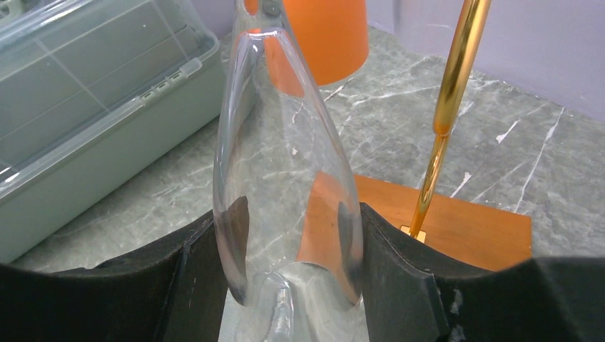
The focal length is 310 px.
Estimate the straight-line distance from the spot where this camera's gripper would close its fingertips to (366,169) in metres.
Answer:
0.26

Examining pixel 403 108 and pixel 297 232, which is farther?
pixel 403 108

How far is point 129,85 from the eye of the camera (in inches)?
13.88

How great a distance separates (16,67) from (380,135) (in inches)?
15.49

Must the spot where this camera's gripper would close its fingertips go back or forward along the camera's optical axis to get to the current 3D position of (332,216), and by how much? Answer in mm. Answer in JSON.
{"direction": "back", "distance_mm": 29}

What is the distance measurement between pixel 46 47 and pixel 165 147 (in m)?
0.18

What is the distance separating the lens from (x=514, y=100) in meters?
0.41

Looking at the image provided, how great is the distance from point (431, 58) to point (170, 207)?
0.44m

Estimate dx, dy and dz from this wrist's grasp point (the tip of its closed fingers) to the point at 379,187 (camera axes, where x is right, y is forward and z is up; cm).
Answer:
(8.6, 20.2, -0.2)

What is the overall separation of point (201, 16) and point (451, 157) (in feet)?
1.63

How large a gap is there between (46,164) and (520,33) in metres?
0.57

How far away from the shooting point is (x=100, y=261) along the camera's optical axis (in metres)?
0.38

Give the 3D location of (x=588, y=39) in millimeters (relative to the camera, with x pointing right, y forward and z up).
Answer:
(306, 335, 142)

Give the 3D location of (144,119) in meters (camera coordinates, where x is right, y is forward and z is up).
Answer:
(-0.201, 0.378, 0.062)

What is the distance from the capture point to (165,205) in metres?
0.41

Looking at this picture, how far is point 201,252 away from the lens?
9.9 centimetres

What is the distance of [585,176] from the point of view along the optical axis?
340mm

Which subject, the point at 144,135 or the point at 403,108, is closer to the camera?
the point at 144,135

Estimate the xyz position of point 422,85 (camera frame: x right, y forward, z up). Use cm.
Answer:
(16.6, 45.0, 12.3)

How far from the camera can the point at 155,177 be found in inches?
17.31

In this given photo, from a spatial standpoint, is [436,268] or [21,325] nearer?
[21,325]

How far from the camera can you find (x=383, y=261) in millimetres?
93

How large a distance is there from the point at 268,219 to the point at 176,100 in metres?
0.33

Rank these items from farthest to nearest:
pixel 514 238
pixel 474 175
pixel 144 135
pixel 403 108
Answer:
pixel 403 108, pixel 144 135, pixel 474 175, pixel 514 238

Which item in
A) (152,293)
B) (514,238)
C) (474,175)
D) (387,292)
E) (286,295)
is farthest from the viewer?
(474,175)

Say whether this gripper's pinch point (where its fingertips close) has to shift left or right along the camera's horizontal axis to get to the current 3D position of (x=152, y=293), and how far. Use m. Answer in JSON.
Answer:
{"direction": "left", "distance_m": 0.029}

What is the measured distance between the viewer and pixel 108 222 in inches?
16.19
